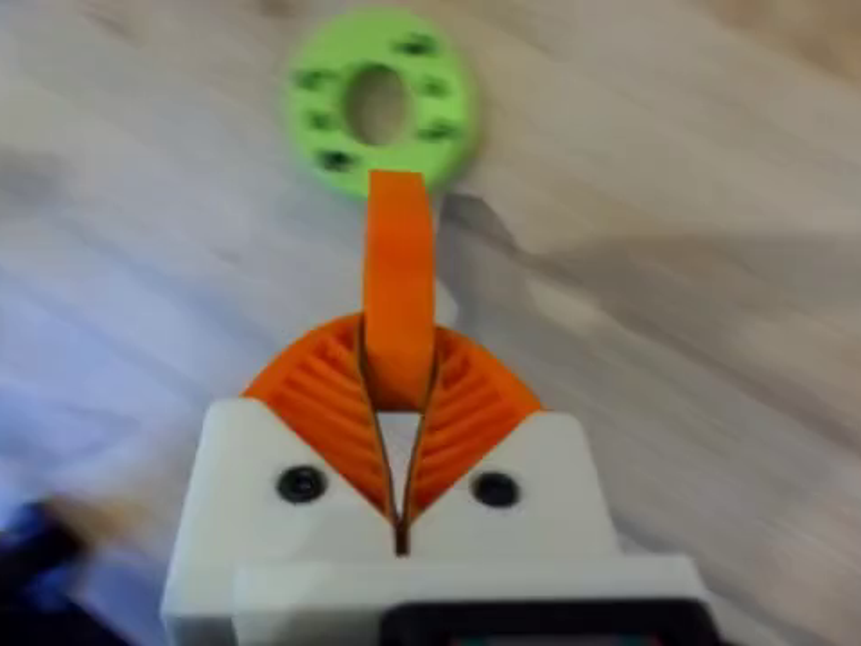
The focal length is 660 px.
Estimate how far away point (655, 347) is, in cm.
31.0
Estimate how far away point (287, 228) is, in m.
0.342
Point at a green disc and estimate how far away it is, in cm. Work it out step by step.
Pixel: (372, 38)
Edge pixels: (287, 110), (474, 91)
Size in pixels = sqrt((474 - 287)**2 + (110 - 91)**2) = 188 px
Physical size ~ 8.9 cm
Distance = focal length * physical size / size in pixels = 660 * 8.9 / 188 = 31.2 cm
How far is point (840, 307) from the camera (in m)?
0.293
